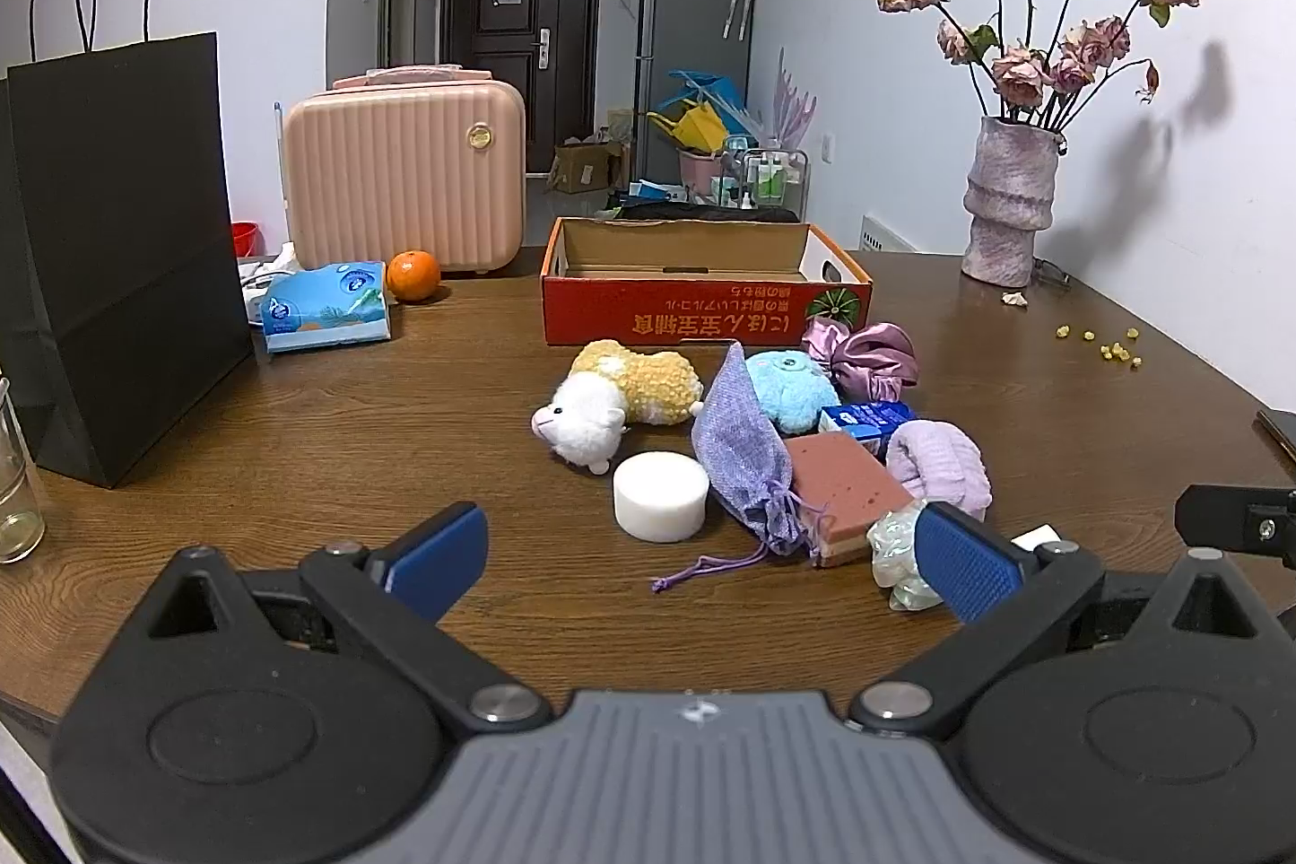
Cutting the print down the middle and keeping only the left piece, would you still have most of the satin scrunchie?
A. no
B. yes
A.

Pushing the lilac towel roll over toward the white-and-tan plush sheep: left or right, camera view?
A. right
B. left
B.

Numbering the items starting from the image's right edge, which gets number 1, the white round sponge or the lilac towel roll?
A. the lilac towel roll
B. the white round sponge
A.

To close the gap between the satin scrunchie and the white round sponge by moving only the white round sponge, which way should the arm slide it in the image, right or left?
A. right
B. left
A.

